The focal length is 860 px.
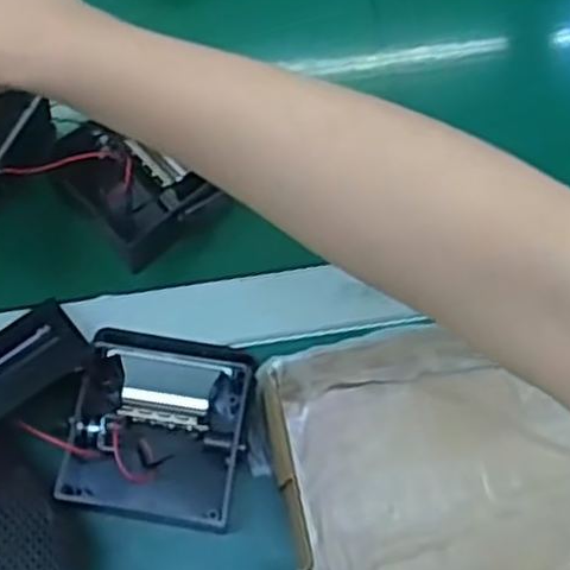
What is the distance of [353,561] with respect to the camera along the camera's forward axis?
0.456 metres

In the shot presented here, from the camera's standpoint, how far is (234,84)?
34.7 cm

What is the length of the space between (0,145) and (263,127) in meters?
0.217

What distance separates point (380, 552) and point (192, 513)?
0.099 m

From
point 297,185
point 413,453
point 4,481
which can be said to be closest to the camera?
point 297,185

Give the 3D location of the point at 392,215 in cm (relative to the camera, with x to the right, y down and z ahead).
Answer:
(4.2, -2.8, 34.6)

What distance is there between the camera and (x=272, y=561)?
45.5 centimetres

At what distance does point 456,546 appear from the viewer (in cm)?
46.1

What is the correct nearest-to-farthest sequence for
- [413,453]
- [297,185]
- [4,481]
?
1. [297,185]
2. [4,481]
3. [413,453]

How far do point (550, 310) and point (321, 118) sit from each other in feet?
0.370

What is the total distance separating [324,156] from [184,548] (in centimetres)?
22.7

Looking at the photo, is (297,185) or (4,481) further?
(4,481)

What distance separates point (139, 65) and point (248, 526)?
0.244m

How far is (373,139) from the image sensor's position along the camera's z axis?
1.102 ft

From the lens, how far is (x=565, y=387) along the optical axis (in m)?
0.327

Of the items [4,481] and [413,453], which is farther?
[413,453]

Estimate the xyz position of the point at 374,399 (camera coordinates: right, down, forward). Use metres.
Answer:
(0.048, 0.061, 0.478)

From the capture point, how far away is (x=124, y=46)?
0.362 metres

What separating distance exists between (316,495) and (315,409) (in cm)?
4.5

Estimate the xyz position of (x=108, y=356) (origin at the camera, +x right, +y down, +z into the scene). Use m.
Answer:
(-0.093, 0.037, 0.451)

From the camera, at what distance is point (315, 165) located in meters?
0.350

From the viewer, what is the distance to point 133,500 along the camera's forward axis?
455 mm
